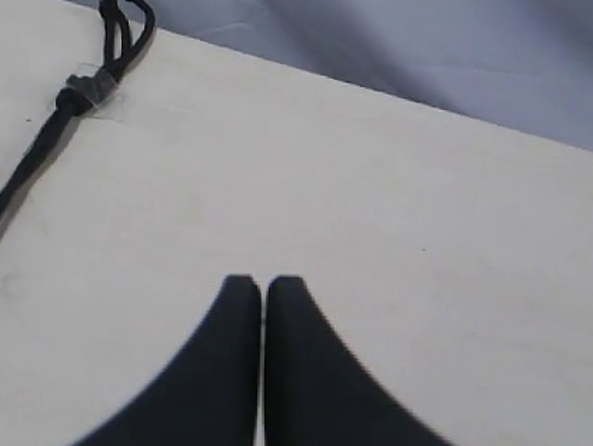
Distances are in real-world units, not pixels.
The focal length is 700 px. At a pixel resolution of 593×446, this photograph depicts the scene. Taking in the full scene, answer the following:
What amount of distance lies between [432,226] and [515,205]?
2.91 inches

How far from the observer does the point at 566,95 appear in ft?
2.95

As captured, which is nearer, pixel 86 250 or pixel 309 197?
pixel 86 250

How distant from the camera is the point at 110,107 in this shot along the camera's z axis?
53.9cm

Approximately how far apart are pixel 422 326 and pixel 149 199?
0.656 ft

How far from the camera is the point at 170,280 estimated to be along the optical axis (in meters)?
0.45

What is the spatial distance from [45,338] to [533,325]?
30.3 cm

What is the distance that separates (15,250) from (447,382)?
0.28m

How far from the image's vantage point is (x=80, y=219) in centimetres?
46.7

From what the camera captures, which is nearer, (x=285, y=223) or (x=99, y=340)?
(x=99, y=340)

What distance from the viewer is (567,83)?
2.936 ft

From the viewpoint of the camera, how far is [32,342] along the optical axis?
40.8cm

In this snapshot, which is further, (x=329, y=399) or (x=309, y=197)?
(x=309, y=197)

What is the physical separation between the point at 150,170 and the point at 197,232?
0.214ft

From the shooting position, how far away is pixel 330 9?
0.92 metres

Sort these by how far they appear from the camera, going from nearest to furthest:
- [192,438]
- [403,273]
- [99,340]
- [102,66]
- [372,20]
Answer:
[192,438] < [99,340] < [403,273] < [102,66] < [372,20]

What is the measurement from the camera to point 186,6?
97.2cm

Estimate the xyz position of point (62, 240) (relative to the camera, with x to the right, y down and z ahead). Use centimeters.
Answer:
(-15.3, 1.2, 45.4)

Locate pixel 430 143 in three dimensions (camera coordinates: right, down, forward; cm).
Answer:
(10.7, -6.4, 57.2)

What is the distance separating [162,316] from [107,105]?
19.5cm

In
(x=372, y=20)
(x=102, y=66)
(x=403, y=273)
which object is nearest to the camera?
(x=403, y=273)

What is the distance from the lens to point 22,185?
0.48 meters

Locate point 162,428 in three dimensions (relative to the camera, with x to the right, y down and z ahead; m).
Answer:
(-0.013, 0.020, 0.072)
